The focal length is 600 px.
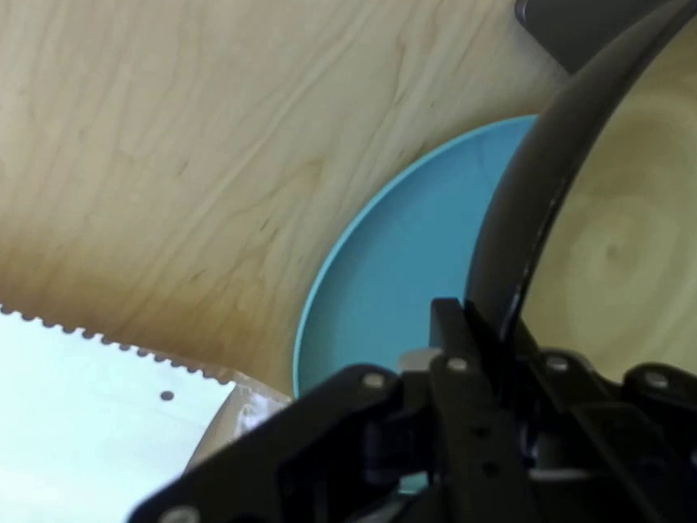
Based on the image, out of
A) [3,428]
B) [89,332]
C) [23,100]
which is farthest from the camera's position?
[89,332]

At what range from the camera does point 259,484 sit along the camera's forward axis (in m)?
0.091

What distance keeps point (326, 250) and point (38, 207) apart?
0.132 m

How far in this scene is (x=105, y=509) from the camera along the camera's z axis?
0.286 metres

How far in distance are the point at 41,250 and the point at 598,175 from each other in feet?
0.730

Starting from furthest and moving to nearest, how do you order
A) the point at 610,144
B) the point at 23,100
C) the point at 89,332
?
the point at 89,332, the point at 23,100, the point at 610,144

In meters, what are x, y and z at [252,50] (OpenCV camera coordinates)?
(-0.040, -0.088, 0.251)

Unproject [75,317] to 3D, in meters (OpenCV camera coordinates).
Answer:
(-0.125, 0.026, 0.275)

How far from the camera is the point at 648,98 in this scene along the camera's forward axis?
18.9 cm

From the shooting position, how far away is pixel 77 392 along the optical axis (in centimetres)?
26.0

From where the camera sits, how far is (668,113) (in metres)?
0.194

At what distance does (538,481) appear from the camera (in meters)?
0.094

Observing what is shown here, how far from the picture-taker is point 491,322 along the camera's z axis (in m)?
0.144

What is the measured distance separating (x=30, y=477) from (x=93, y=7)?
0.664 ft

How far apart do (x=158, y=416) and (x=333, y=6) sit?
0.652 feet

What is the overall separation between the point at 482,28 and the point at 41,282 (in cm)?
23.2

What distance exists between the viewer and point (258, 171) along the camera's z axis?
0.276m

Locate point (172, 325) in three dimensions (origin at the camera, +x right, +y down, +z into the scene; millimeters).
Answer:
(-87, 32, 295)

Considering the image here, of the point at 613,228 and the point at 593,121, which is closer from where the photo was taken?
the point at 593,121

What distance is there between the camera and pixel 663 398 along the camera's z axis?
11.3 cm

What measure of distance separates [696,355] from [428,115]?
160 millimetres

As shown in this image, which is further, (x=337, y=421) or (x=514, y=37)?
(x=514, y=37)

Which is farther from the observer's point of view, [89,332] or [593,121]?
[89,332]
